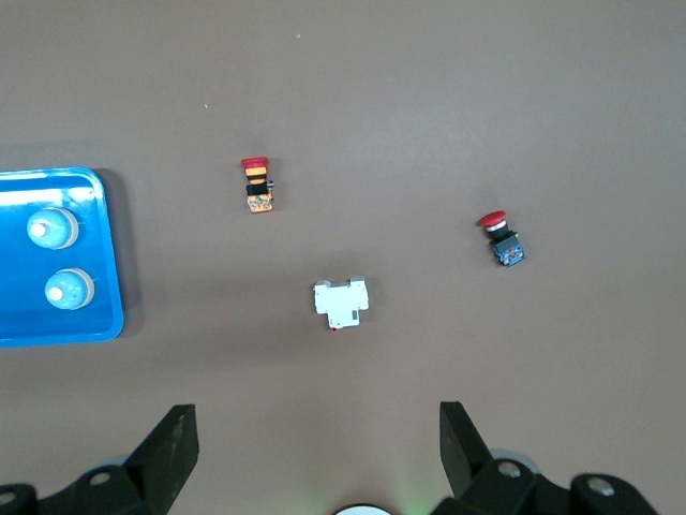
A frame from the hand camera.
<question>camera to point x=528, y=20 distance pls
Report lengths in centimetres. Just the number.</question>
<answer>57.8</answer>
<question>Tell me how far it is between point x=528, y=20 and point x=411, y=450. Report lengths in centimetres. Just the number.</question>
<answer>67.5</answer>
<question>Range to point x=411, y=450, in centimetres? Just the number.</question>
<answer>68.2</answer>
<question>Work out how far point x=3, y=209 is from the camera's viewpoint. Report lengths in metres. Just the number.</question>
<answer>0.633</answer>
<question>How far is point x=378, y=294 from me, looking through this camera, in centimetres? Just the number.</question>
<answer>64.3</answer>
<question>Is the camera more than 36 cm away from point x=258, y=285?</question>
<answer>yes</answer>
